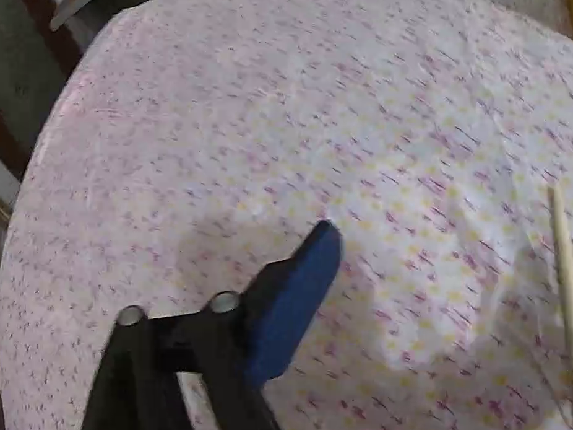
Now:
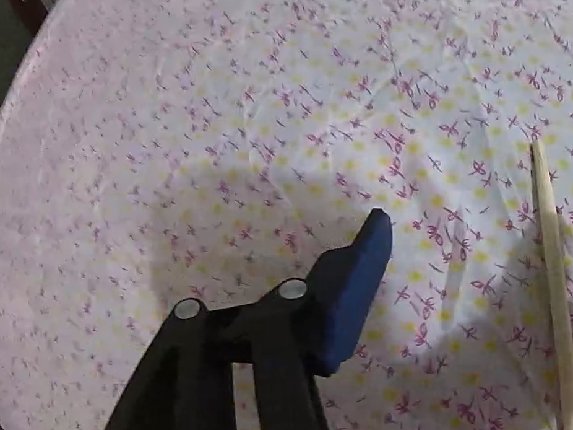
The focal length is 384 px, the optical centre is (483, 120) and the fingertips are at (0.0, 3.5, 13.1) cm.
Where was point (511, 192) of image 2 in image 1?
[533, 227]
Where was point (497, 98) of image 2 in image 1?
[521, 149]
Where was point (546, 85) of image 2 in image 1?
[562, 137]
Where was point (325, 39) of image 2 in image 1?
[371, 97]
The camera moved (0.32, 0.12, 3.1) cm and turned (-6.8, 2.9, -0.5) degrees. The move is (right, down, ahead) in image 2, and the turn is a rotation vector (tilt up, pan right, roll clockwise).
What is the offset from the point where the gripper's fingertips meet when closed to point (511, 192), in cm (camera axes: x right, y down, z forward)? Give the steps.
Same point in image 1: (533, 227)
Lens distortion: too large to triangulate
Estimated depth: about 14.2 cm
Right of the camera = (x - centre x) * depth / focal length = (511 - 483) * 14.2 / 384 = 1.0 cm
Down from the camera = (y - centre y) * depth / focal length = (192 - 120) * 14.2 / 384 = 2.7 cm
From the fingertips = (right, down, depth) - fingertips = (1.0, 2.7, 14.2) - (0.0, 3.5, 13.1) = (1.0, -0.8, 1.1) cm
Would closing now pinch that exact spot? maybe
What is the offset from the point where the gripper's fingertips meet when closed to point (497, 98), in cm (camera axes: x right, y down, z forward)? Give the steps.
Same point in image 1: (521, 149)
Lens distortion: small
With the camera's turn undone = (521, 149) rotated by (6.8, -2.9, 0.5) degrees = (501, 104)
Disparity in y = 104 - 98 = 6 px, too small to triangulate
Estimated depth: about 16.6 cm
Right of the camera = (x - centre x) * depth / focal length = (497 - 483) * 16.6 / 384 = 0.6 cm
Down from the camera = (y - centre y) * depth / focal length = (98 - 120) * 16.6 / 384 = -1.0 cm
From the fingertips = (right, down, depth) - fingertips = (0.6, -1.0, 16.6) - (0.0, 3.5, 13.1) = (0.6, -4.5, 3.5) cm
Would closing now pinch that exact spot? no
